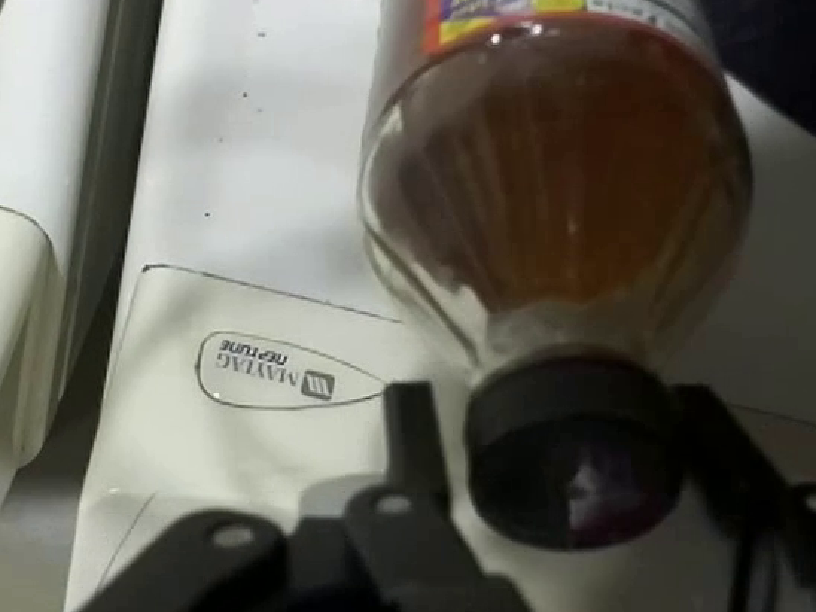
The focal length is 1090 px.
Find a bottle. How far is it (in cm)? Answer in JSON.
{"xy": [554, 182], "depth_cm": 18.0}
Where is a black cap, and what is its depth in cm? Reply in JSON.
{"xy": [566, 423], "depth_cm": 14.9}
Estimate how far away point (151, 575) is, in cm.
11.1
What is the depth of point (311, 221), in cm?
36.6
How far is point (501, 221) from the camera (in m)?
0.181
